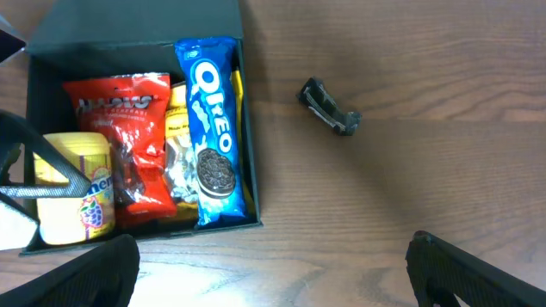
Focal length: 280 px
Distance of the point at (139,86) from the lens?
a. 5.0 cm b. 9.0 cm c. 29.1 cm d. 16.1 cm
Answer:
c. 29.1 cm
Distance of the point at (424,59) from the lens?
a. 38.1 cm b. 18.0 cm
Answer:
a. 38.1 cm
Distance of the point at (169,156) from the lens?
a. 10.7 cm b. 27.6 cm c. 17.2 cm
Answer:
b. 27.6 cm
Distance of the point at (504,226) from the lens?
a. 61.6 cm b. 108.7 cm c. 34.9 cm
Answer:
c. 34.9 cm
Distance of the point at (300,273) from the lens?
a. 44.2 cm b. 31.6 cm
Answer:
b. 31.6 cm
